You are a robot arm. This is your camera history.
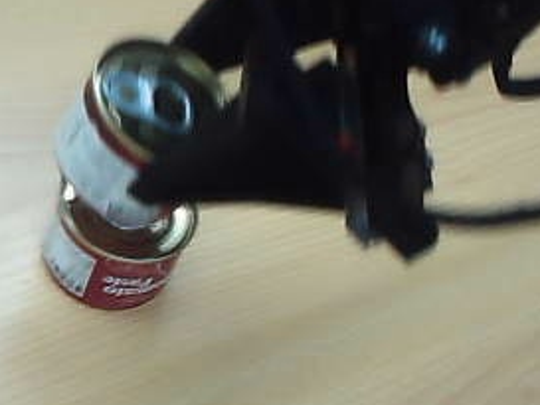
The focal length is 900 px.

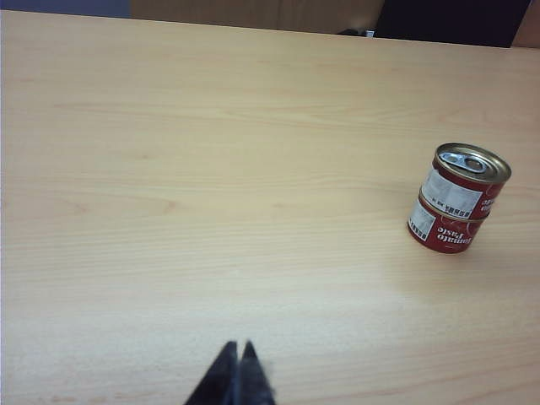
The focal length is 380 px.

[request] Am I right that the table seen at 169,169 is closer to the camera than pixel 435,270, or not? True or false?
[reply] False
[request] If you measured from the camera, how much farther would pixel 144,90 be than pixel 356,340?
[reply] 26.9 centimetres behind.
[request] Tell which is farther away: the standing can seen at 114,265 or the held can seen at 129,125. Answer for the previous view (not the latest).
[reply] Looks like the standing can.
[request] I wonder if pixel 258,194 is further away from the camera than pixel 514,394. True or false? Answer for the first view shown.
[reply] False
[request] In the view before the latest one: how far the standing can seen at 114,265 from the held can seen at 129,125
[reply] About 6.9 centimetres.
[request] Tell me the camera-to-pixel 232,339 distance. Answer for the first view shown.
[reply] It's about 37.2 centimetres away.
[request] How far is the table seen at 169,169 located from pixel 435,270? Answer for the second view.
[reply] Estimated: 25.3 centimetres.
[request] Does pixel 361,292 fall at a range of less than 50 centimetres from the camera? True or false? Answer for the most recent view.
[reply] True
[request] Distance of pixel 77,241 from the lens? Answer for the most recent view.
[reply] About 28.5 centimetres from the camera.
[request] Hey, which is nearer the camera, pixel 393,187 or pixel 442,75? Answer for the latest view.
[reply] That would be pixel 393,187.
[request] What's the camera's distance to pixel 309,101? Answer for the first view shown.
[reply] The camera is 23.0 centimetres from pixel 309,101.
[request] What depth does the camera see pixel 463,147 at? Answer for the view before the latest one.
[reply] It's 50.9 centimetres away.
